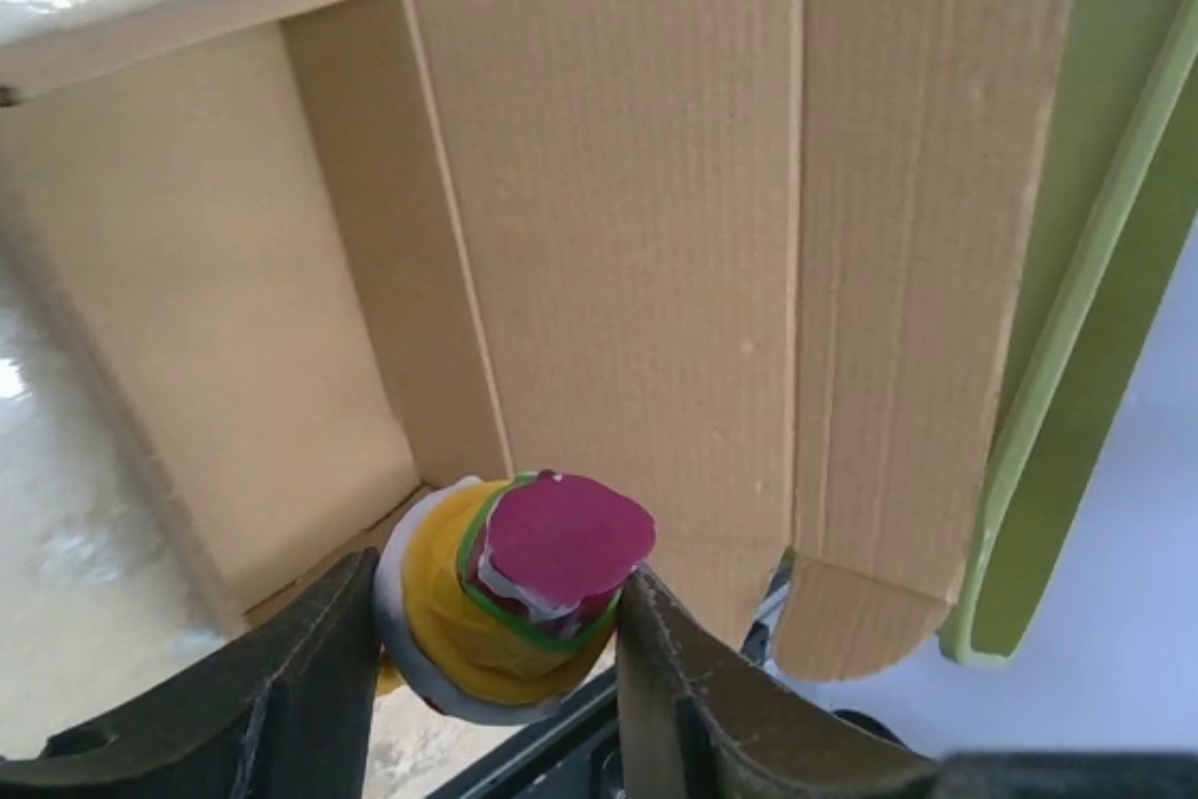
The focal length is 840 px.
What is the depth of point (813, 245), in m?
0.20
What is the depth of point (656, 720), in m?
0.09
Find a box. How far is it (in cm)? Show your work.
Location: (646, 202)
Edges: (43, 295), (1014, 295)
Size in the image = 1014 − 43 = 971 px
True size ≈ 23.3 cm
Distance = focal length × true size ÷ size in the image = 840 × 23.3 ÷ 971 = 20.2 cm
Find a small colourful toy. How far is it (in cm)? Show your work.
Location: (502, 575)
Edges: (462, 719), (542, 472)
Size in the image = √((542 − 462)² + (719 − 472)²) = 260 px
True size ≈ 3.9 cm
Distance = focal length × true size ÷ size in the image = 840 × 3.9 ÷ 260 = 12.6 cm
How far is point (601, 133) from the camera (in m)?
0.20
